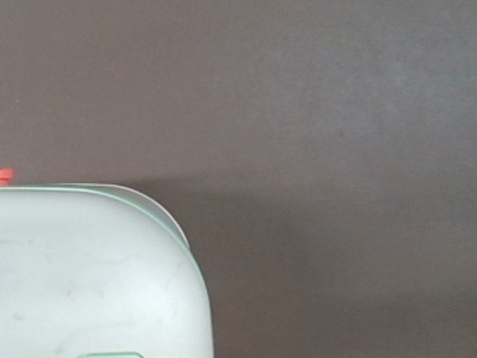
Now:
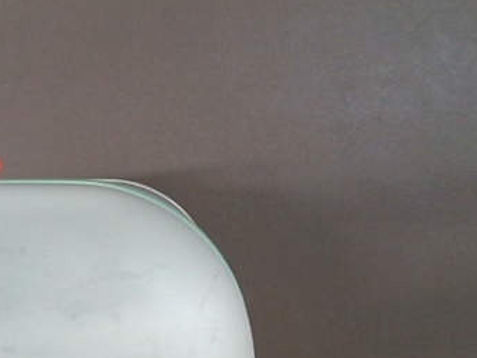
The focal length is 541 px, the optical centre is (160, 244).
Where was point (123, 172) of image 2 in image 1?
[117, 178]
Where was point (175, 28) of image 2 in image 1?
[164, 53]
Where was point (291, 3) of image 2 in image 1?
[265, 33]
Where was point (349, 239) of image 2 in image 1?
[314, 239]
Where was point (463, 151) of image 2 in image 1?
[415, 164]
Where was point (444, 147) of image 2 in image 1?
[398, 160]
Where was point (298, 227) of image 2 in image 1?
[270, 228]
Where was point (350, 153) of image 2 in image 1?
[315, 163]
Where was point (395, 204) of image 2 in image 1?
[355, 209]
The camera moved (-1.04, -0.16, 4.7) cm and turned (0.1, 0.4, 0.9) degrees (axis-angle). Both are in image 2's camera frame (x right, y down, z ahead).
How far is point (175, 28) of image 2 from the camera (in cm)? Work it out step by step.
Same point in image 1: (164, 53)
Lens distortion: small
With the camera's turn undone = (164, 53) rotated by (-0.1, -0.4, -0.9) degrees = (157, 54)
Disparity in y = 54 - 28 = 26 px
Pixels from centre = 54 - 244 = -190 px
Depth = (focal length * move down - pixels from centre * move ahead) / disparity = (541 * (-0.16) - (-190) * 4.7) / 26 = (-86.56 - (-893)) / 26 = 806.44 / 26 = 31.0 cm
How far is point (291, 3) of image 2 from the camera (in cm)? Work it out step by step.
Same point in image 1: (265, 33)
Lens distortion: small
With the camera's turn undone = (265, 33) rotated by (-0.1, -0.4, -0.9) degrees = (258, 33)
Disparity in x = 258 - 291 = -33 px
Pixels from centre = 258 - 160 = 98 px
Depth = (focal length * move right - pixels from centre * move ahead) / disparity = (541 * (-1.04) - 98 * 4.7) / (-33) = (-562.64 - 460.6) / (-33) = -1023.24 / (-33) = 31.0 cm
